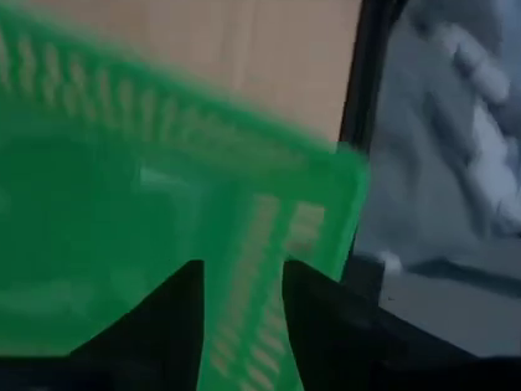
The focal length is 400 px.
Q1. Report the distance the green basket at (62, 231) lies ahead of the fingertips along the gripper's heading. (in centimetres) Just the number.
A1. 5.5

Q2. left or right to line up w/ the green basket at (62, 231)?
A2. left

